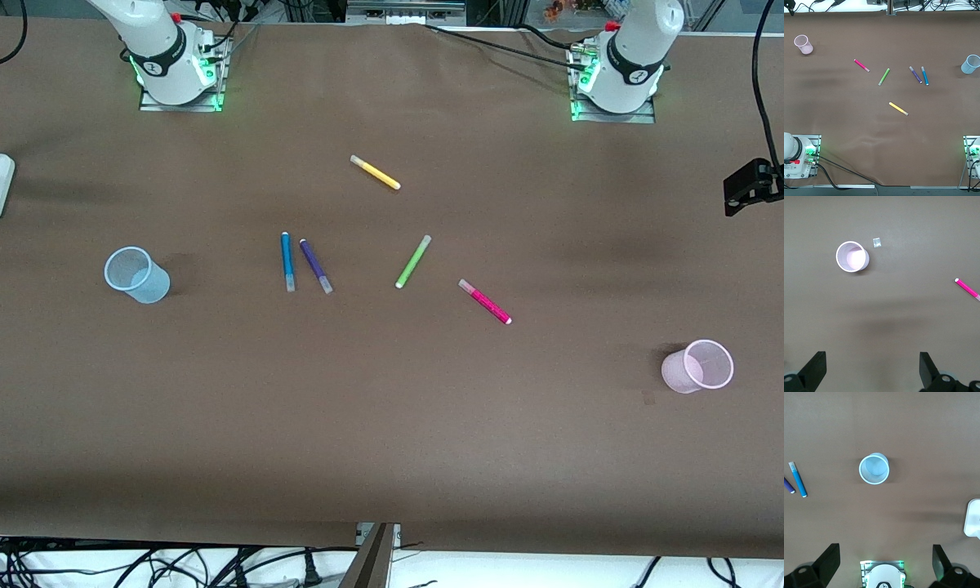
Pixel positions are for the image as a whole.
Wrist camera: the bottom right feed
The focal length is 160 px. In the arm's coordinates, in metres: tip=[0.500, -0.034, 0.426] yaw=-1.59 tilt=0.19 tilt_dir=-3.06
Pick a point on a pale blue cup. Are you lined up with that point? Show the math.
Pale blue cup: pixel (874, 468)
Going straight down, the gripper lands at: (891, 470)
Gap right in the picture ≈ -0.062 m
Gap up in the picture ≈ 0.010 m
Picture right, in the arm's axes = (cos(yaw), sin(yaw)) = (cos(-1.59), sin(-1.59)) = (-0.019, -1.000)
Picture up, in the arm's axes = (-sin(yaw), cos(yaw)) = (1.000, -0.019)
Move = gap right * picture right + gap up * picture up = -0.062 * (-0.019, -1.000) + 0.010 * (1.000, -0.019) = (0.011, 0.062) m
Goal = tip + move = (0.500, -0.034) + (0.011, 0.062) = (0.511, 0.028) m
Distance to move = sqrt(0.011^2 + 0.062^2) = 0.063 m
Lined up (within 0.02 m)? 0.063 >= 0.02, so no
